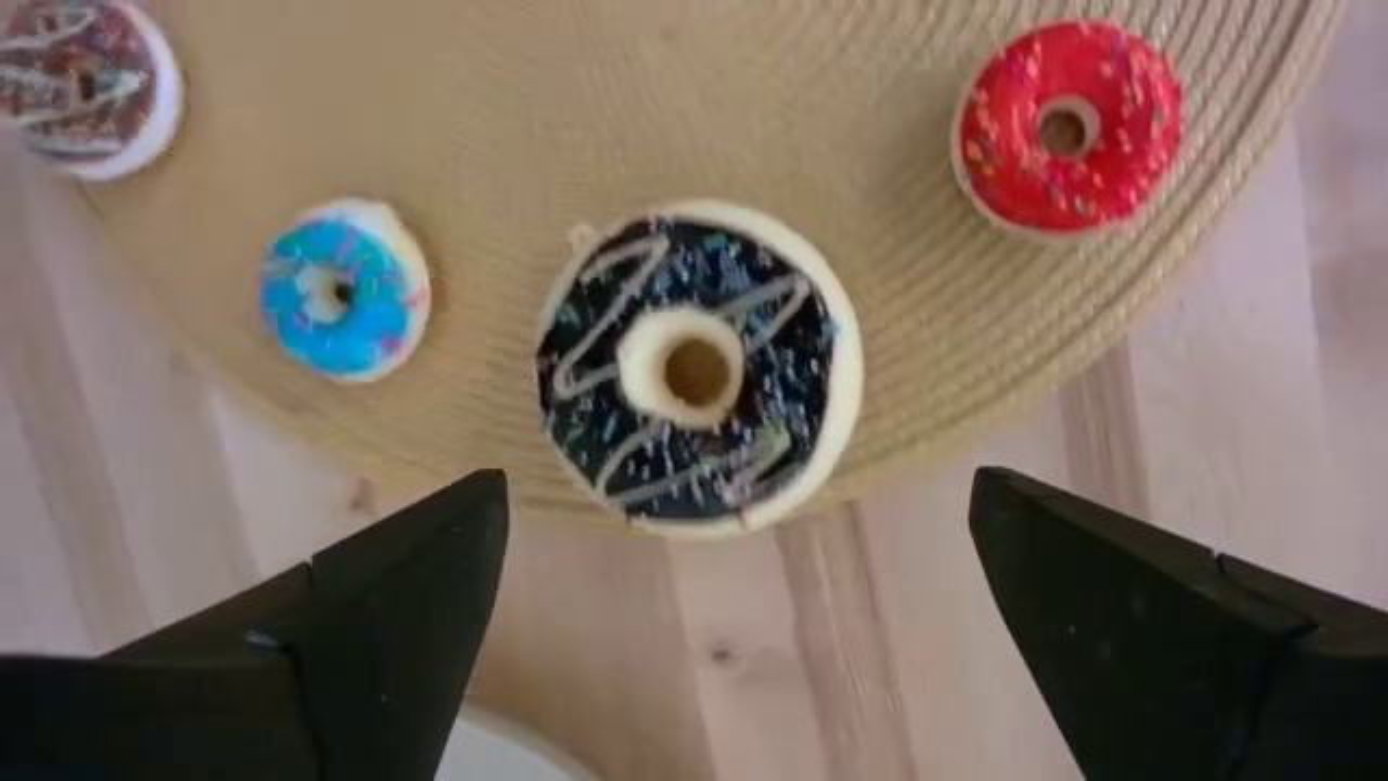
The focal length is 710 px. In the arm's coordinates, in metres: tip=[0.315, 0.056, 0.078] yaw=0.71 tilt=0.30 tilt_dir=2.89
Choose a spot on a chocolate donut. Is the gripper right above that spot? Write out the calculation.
Chocolate donut: at (695, 369)
Where the gripper would land: (779, 442)
Error right in the image ≈ -0.021 m
Error up in the image ≈ 0.015 m
Image right, in the arm's axes = (cos(yaw), sin(yaw)) = (cos(0.71), sin(0.71)) = (0.758, 0.652)
Image up, in the arm's axes = (-sin(yaw), cos(yaw)) = (-0.652, 0.758)
Move = error right × image right + error up × image up = -0.021 × (0.758, 0.652) + 0.015 × (-0.652, 0.758) = (-0.026, -0.002) m
Goal = tip + move = (0.315, 0.056) + (-0.026, -0.002) = (0.289, 0.054) m
Distance to move = √((-0.026)² + (-0.002)²) = 0.026 m
Lined up (within 0.02 m)? 0.026 ≥ 0.02, so no
